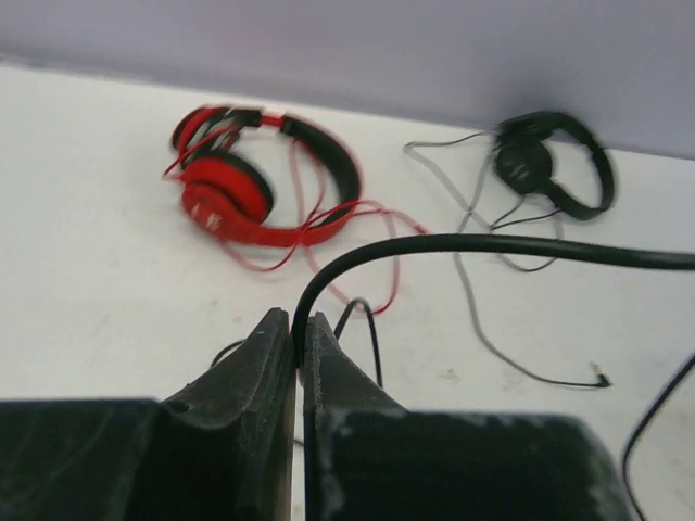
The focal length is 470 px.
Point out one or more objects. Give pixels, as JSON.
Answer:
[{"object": "black cord", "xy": [509, 244]}]

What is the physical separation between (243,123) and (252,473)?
486mm

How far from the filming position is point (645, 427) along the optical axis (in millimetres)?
489

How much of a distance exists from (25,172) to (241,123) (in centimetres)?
22.6

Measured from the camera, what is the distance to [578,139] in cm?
68.7

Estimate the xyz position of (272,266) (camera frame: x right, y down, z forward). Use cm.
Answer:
(-7.6, 0.6, 46.4)

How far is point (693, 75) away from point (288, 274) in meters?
0.57

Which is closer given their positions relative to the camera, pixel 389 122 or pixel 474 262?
pixel 474 262

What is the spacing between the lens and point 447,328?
1.605ft

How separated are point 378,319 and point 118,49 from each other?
0.42 meters

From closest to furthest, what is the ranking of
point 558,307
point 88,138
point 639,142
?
1. point 88,138
2. point 558,307
3. point 639,142

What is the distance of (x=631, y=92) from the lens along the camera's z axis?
0.64 metres

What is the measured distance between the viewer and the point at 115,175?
47.9cm

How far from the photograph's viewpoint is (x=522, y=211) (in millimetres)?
606

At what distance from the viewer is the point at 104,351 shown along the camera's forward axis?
1.273ft

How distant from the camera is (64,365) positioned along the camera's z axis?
0.37 m

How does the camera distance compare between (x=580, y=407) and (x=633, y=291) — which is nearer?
(x=580, y=407)

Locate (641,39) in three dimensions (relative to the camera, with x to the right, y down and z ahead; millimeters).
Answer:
(340, -257, 568)
